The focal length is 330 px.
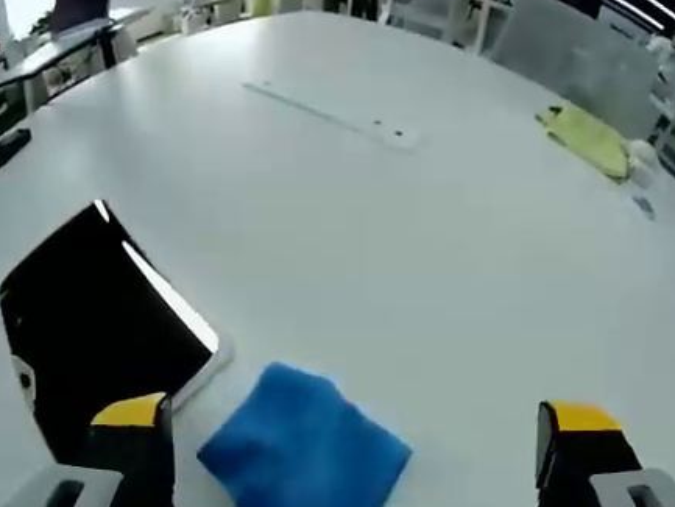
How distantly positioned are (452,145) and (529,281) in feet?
0.682

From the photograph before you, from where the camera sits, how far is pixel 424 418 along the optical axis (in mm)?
184

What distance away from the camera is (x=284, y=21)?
2.657 ft

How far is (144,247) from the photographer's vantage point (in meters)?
0.249

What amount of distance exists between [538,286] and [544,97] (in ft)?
2.064

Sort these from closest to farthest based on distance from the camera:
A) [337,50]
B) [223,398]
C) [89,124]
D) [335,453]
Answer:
[335,453], [223,398], [89,124], [337,50]

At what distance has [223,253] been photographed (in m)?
0.253

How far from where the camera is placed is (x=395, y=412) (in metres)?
0.186

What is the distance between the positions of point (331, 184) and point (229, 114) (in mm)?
199

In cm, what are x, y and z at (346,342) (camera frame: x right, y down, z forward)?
(0.6, 5.9, 21.5)

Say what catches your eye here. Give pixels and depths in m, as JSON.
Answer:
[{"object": "blue cloth", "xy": [304, 468], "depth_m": 0.149}]

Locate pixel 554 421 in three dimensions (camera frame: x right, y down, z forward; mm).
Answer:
(67, 52, 76)

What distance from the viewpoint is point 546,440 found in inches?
2.98

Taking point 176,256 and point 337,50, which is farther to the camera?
point 337,50

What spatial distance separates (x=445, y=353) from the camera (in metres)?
0.213

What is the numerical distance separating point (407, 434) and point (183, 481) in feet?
0.462

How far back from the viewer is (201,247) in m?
0.255

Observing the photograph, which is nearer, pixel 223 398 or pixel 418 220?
pixel 223 398
